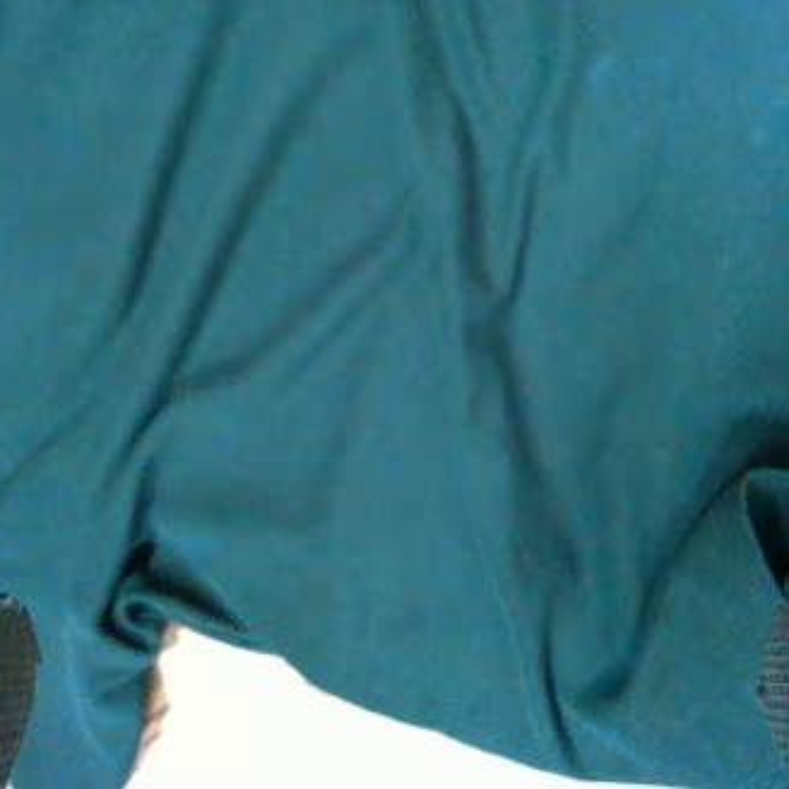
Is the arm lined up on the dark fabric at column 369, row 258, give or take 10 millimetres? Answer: No.
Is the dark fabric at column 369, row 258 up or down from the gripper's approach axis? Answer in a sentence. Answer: To aim directly at the dark fabric at column 369, row 258, the end effector must shift, in its own frame, down.
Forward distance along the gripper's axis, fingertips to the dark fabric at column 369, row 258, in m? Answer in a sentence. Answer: To be level with the dark fabric at column 369, row 258, the gripper must still advance 0.223 metres.
